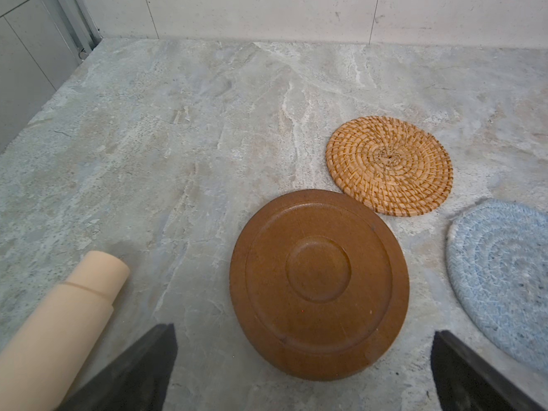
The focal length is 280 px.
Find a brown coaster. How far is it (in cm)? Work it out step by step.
Location: (319, 279)
Edges: (236, 315), (402, 253)
Size in pixels = √((402 − 236)² + (315 − 253)²) = 177 px
Actual size ≈ 10.7 cm
Depth = focal length × actual size ÷ size in pixels = 280 × 10.7 ÷ 177 = 16.9 cm
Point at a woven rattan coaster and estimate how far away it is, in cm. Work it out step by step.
Location: (388, 163)
Edges: (333, 134), (446, 197)
Size in pixels = √((446 − 333)² + (197 − 134)²) = 129 px
Actual size ≈ 10.6 cm
Depth = focal length × actual size ÷ size in pixels = 280 × 10.6 ÷ 129 = 23.0 cm
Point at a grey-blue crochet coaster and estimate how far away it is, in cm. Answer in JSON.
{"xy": [540, 294], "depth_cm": 16.9}
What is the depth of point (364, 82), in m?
0.319
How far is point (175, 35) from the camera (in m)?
0.403
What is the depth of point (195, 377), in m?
0.145
